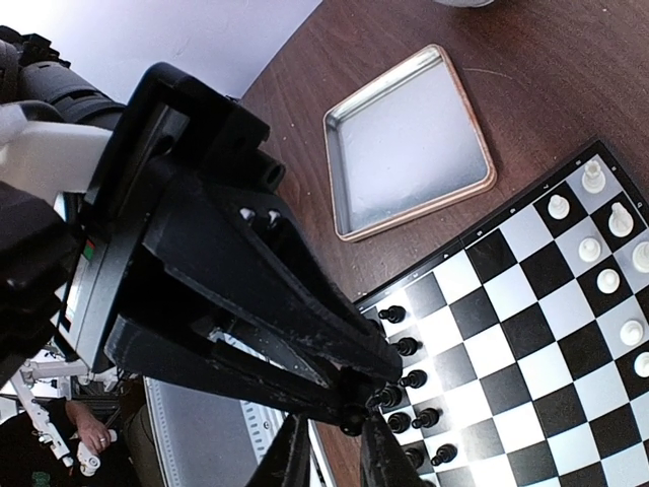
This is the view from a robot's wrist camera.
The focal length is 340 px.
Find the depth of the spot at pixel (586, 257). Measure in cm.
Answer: It's about 18.5 centimetres away.
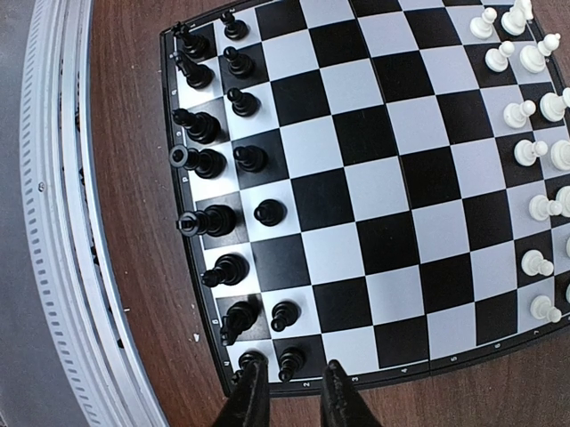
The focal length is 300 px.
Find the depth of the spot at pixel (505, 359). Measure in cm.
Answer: It's about 16.2 centimetres away.
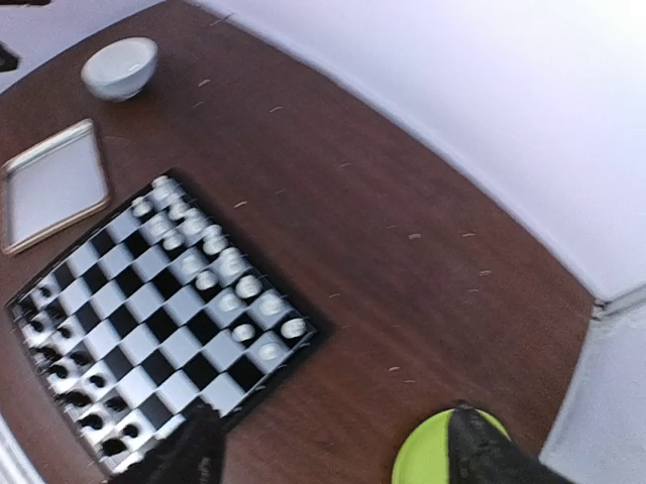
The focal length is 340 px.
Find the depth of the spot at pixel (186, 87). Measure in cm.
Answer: It's about 49.2 centimetres away.
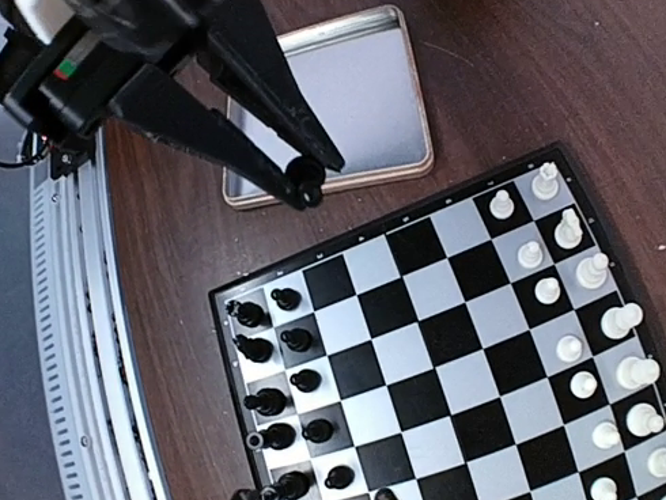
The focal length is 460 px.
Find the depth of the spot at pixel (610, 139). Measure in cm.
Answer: It's about 29.4 centimetres away.
